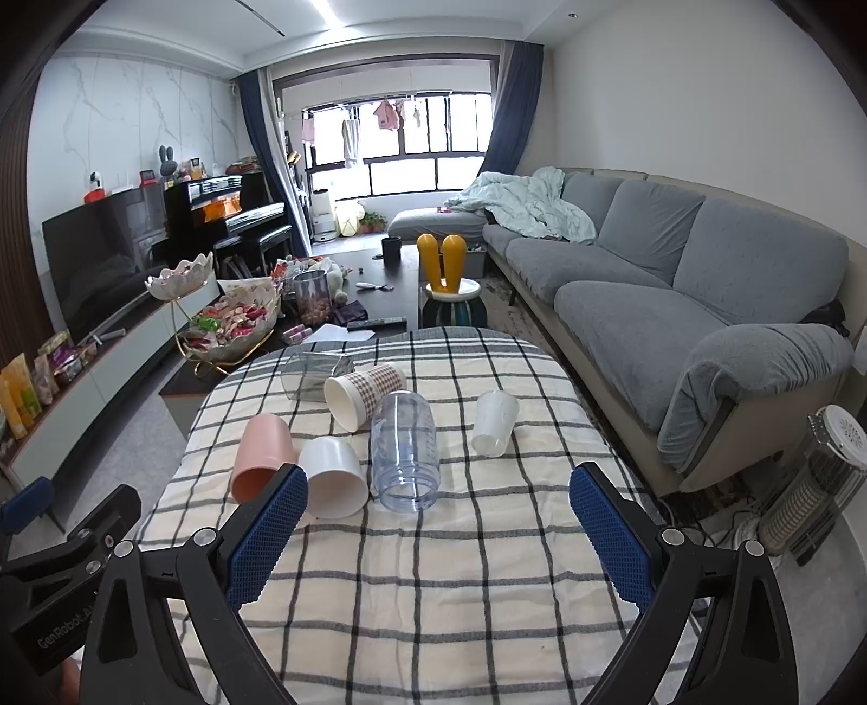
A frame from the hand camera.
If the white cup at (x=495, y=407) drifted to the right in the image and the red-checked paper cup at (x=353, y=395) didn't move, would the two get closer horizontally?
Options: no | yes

no

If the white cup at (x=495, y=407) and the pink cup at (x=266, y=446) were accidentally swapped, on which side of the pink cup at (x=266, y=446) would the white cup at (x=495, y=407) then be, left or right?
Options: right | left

left

